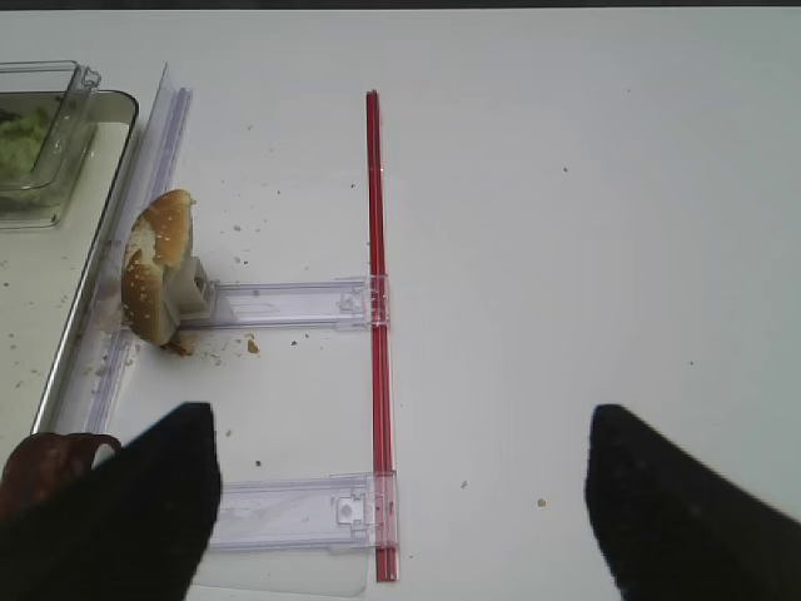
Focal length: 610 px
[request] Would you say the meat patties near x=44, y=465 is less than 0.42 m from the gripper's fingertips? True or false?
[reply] true
